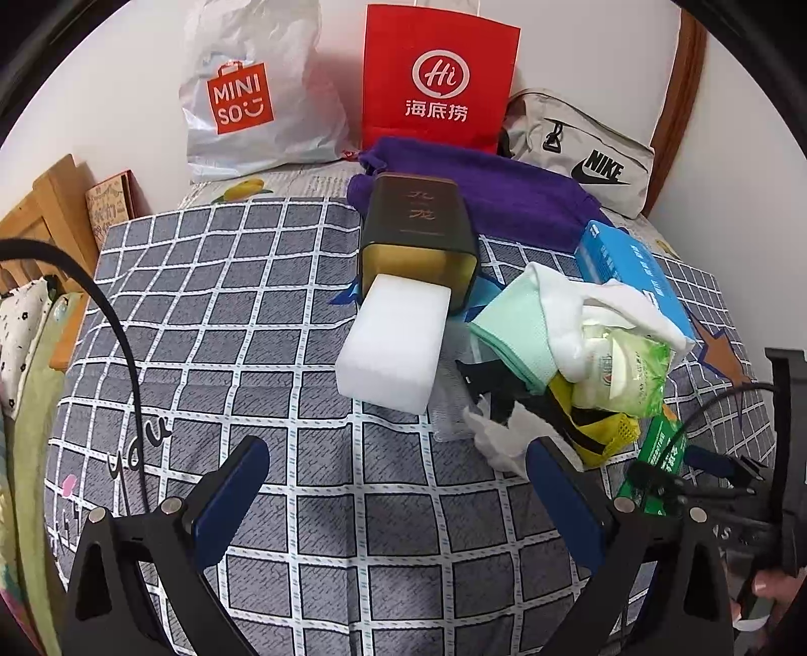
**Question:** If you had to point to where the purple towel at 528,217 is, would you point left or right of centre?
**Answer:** right

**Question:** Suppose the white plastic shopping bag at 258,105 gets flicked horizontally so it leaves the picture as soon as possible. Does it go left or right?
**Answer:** left

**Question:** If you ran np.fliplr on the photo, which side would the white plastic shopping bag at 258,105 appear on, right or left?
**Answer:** right

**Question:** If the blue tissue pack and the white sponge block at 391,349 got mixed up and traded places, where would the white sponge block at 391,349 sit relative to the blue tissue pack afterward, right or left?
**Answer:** right

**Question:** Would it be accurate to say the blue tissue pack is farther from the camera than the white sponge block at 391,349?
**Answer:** yes

